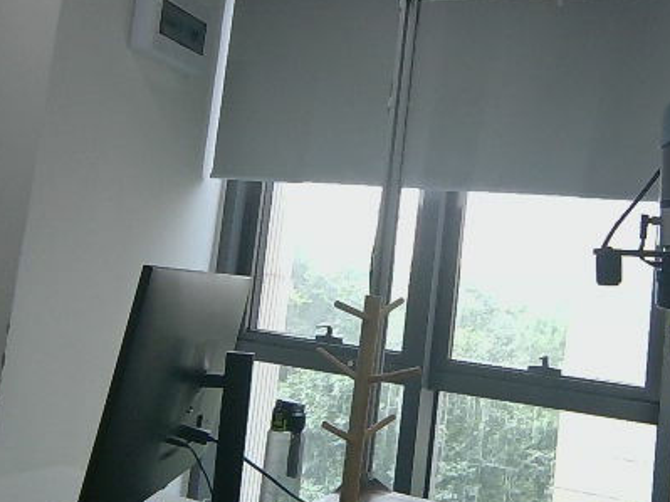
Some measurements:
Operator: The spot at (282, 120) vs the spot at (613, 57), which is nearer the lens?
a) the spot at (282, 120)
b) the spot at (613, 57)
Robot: b
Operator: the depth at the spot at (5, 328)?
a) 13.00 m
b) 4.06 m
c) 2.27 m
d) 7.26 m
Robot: c
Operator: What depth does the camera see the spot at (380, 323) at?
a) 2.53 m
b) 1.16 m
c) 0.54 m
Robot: b
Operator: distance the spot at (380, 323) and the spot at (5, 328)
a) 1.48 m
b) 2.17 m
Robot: a
